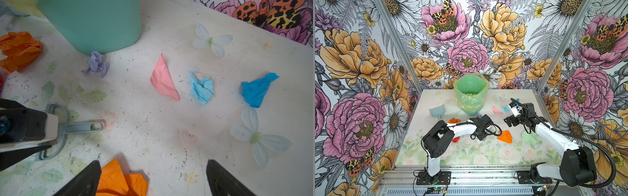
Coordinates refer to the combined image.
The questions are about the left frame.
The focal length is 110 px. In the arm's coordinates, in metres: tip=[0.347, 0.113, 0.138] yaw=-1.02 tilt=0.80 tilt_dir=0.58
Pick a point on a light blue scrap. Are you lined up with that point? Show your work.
Light blue scrap: at (201, 87)
Going straight down, the gripper lands at: (153, 153)
Error right in the image ≈ 0.103 m
Error up in the image ≈ 0.123 m
Image right, in the arm's axes = (cos(yaw), sin(yaw)) = (cos(-1.02), sin(-1.02)) = (0.523, -0.852)
Image up, in the arm's axes = (-sin(yaw), cos(yaw)) = (0.852, 0.523)
Move = error right × image right + error up × image up = 0.103 × (0.523, -0.852) + 0.123 × (0.852, 0.523) = (0.159, -0.023) m
New position = tip + move = (0.347, 0.113) + (0.159, -0.023) = (0.506, 0.090) m
Distance to move = √(0.159² + (-0.023)²) = 0.161 m
Lined up (within 0.02 m)? 0.161 ≥ 0.02, so no
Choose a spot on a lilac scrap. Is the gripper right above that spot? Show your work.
Lilac scrap: at (95, 65)
Going straight down, the gripper lands at: (153, 153)
Error right in the image ≈ -0.133 m
Error up in the image ≈ 0.178 m
Image right, in the arm's axes = (cos(yaw), sin(yaw)) = (cos(-1.02), sin(-1.02)) = (0.523, -0.852)
Image up, in the arm's axes = (-sin(yaw), cos(yaw)) = (0.852, 0.523)
Move = error right × image right + error up × image up = -0.133 × (0.523, -0.852) + 0.178 × (0.852, 0.523) = (0.082, 0.206) m
New position = tip + move = (0.347, 0.113) + (0.082, 0.206) = (0.429, 0.319) m
Distance to move = √(0.082² + 0.206²) = 0.222 m
Lined up (within 0.02 m)? 0.222 ≥ 0.02, so no
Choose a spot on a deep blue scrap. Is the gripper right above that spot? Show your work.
Deep blue scrap: at (257, 90)
Going straight down, the gripper lands at: (153, 153)
Error right in the image ≈ 0.235 m
Error up in the image ≈ 0.124 m
Image right, in the arm's axes = (cos(yaw), sin(yaw)) = (cos(-1.02), sin(-1.02)) = (0.523, -0.852)
Image up, in the arm's axes = (-sin(yaw), cos(yaw)) = (0.852, 0.523)
Move = error right × image right + error up × image up = 0.235 × (0.523, -0.852) + 0.124 × (0.852, 0.523) = (0.229, -0.135) m
New position = tip + move = (0.347, 0.113) + (0.229, -0.135) = (0.576, -0.022) m
Distance to move = √(0.229² + (-0.135)²) = 0.266 m
Lined up (within 0.02 m)? 0.266 ≥ 0.02, so no
